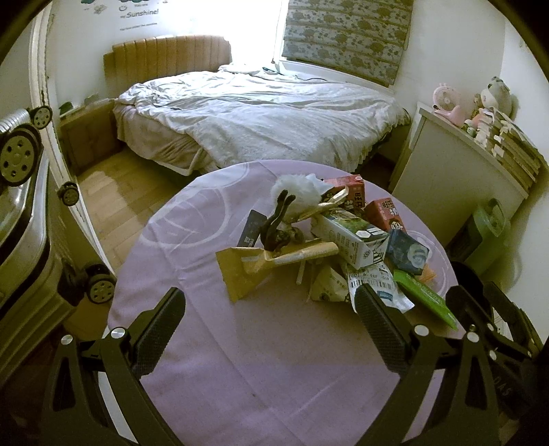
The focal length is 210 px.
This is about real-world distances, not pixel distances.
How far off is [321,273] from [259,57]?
8.956 ft

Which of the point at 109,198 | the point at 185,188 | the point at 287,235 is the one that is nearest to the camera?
the point at 287,235

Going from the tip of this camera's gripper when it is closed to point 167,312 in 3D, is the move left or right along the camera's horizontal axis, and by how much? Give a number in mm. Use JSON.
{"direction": "left", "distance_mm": 50}

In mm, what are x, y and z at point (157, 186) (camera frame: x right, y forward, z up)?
(-713, 1185, 271)

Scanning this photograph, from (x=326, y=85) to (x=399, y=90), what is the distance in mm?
678

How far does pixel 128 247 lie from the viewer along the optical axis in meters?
0.882

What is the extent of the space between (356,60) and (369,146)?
115.8 centimetres

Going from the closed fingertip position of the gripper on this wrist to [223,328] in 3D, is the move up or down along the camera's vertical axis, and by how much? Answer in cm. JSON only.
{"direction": "down", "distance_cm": 7.6}

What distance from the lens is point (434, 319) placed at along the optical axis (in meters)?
0.231

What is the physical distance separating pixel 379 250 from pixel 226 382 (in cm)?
22.7

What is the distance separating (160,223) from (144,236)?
3.4 cm

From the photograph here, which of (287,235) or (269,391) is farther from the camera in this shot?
(287,235)

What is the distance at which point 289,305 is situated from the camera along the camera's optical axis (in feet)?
0.797

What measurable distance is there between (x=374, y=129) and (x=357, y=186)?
3.606 feet

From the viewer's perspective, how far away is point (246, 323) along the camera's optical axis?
0.727 feet

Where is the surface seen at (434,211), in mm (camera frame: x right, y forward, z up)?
(693, 693, 75)

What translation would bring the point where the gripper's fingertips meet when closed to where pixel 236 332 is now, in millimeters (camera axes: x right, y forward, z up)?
(-37, 82, -80)

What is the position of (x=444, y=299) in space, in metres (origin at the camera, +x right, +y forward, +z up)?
(0.293, 0.250, -0.118)

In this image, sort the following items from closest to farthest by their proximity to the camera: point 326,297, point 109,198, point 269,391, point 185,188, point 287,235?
point 269,391 < point 326,297 < point 287,235 < point 185,188 < point 109,198

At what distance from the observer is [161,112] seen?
994mm

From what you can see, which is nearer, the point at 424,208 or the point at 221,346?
the point at 221,346

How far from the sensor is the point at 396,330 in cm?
6.7

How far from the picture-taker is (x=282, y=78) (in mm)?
1773

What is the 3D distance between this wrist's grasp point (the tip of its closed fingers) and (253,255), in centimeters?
10.3

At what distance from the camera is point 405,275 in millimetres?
249

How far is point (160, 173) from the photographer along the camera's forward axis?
1.271 meters

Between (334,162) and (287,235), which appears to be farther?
(334,162)
